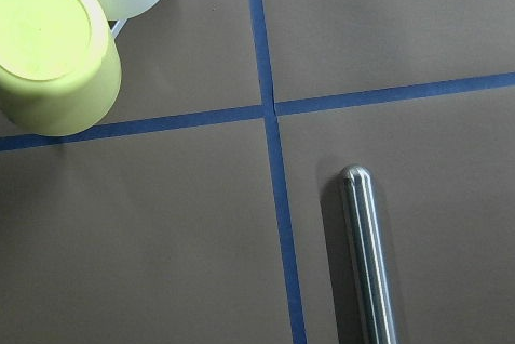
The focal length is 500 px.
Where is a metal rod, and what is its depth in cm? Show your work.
Position in the image: (357, 183)
Edges: (360, 281), (387, 276)
Size in pixels = √((387 − 360)² + (281 − 276)²) = 27 px
Physical size ≈ 1.8 cm
Depth = focal length × physical size / size in pixels = 500 × 1.8 / 27 = 33.3 cm
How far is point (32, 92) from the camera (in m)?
0.212
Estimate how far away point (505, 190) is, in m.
0.363
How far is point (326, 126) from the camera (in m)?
0.365
